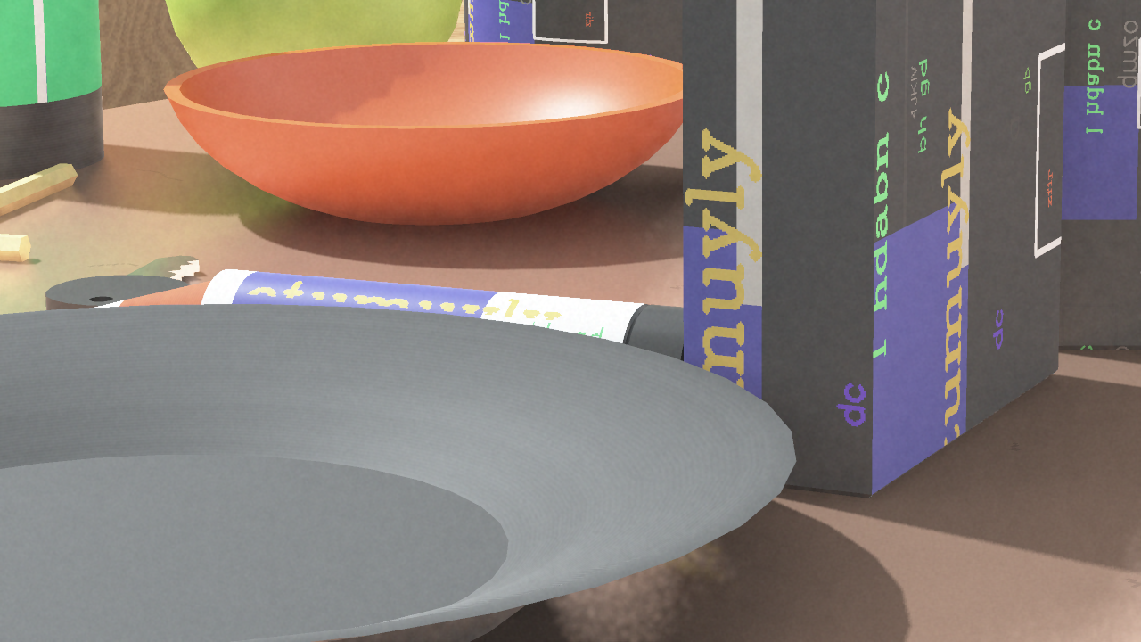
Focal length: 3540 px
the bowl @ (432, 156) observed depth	638 millimetres
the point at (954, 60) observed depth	494 millimetres
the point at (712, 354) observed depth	487 millimetres
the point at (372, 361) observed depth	506 millimetres
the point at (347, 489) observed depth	474 millimetres
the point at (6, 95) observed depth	713 millimetres
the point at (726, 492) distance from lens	427 millimetres
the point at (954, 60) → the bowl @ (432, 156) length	164 millimetres
